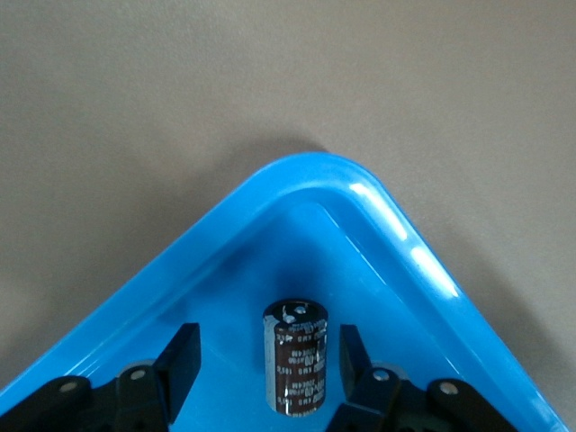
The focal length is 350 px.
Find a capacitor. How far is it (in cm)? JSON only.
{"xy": [296, 356], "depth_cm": 14.9}
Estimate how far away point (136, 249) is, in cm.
16.4
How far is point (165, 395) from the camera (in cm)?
11.5
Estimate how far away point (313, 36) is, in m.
0.15
